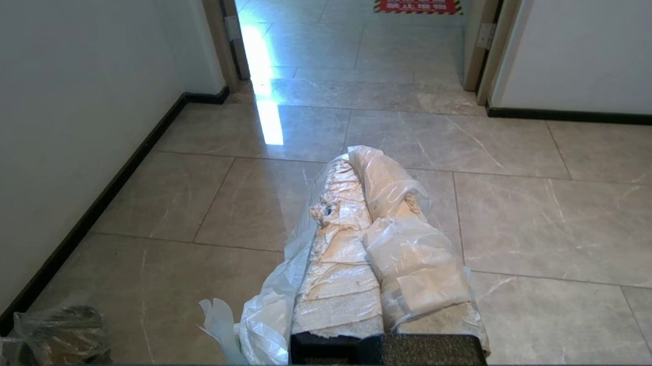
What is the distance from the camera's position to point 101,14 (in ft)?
3.838

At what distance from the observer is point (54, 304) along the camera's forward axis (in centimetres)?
98.8

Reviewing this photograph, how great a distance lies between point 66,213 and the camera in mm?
1098

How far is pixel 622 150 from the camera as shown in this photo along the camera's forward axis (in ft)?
4.298

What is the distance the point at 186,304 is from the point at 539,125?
1.466m

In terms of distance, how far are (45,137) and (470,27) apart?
5.851 ft

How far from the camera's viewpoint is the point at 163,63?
150.8 centimetres

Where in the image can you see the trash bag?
(269, 312)

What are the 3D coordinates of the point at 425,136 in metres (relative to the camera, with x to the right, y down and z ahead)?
(0.399, -0.189, 1.431)

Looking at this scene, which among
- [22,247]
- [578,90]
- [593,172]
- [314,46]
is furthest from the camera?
[314,46]

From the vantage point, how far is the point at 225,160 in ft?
4.545

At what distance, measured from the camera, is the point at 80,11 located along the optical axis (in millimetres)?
1095

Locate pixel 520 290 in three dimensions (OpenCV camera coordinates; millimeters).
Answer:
(522, 290, 935)

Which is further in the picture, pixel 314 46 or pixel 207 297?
pixel 314 46

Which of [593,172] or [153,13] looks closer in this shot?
[593,172]

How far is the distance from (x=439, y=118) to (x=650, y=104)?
816mm

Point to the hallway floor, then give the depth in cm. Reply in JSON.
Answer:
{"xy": [533, 219], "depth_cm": 109.9}

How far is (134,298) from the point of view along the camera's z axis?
983 mm

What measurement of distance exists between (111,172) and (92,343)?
2.118 feet
